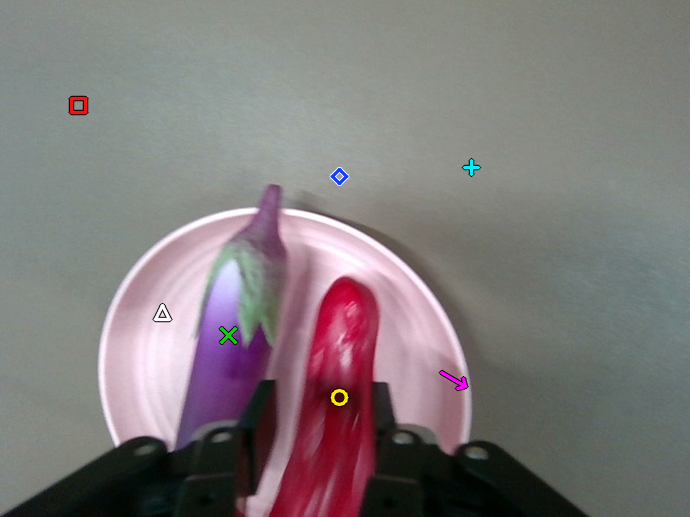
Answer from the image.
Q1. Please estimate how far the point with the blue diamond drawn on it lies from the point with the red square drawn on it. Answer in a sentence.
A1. The point with the red square drawn on it lies at a distance from the point with the blue diamond drawn on it of about 0.158 metres.

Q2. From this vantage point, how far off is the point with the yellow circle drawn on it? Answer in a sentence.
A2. From the lens, the point with the yellow circle drawn on it is about 0.163 metres away.

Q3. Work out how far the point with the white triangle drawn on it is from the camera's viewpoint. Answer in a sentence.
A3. The camera is separated from the point with the white triangle drawn on it by 0.237 metres.

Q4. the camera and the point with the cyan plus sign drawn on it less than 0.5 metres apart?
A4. Yes.

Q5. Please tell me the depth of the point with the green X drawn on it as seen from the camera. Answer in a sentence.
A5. The point with the green X drawn on it is at a depth of 0.183 metres.

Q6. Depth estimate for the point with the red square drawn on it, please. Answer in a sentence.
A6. From where the picture was taken, the point with the red square drawn on it is about 0.238 metres away.

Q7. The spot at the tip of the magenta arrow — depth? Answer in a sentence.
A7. The estimated depth of the spot at the tip of the magenta arrow from the camera is 0.202 metres.

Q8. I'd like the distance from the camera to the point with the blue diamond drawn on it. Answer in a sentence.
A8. In camera coordinates, the point with the blue diamond drawn on it has a depth of 0.223 metres.

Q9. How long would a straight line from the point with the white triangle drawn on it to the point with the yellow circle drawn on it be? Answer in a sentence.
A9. The point with the white triangle drawn on it and the point with the yellow circle drawn on it are 0.128 metres apart.

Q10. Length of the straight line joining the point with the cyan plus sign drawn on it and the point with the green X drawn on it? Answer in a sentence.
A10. The direct distance between the point with the cyan plus sign drawn on it and the point with the green X drawn on it works out to 0.144 metres.

